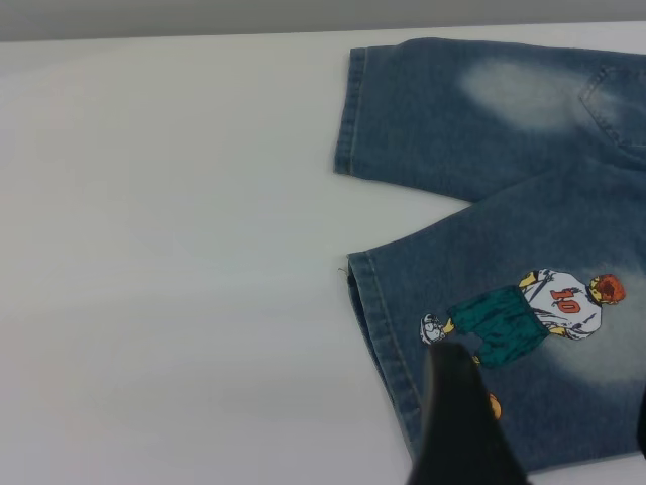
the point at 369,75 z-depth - 26.6 in
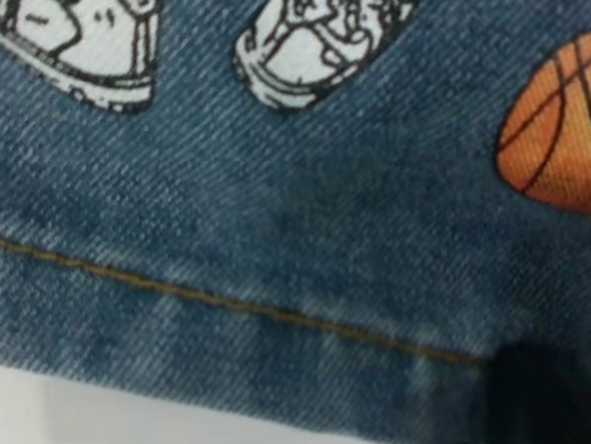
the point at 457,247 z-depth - 4.9 in
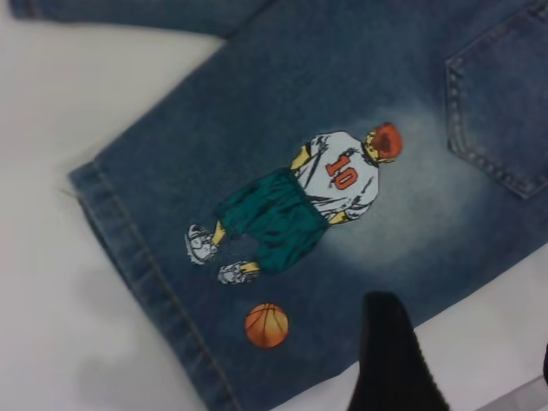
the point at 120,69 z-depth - 14.2 in
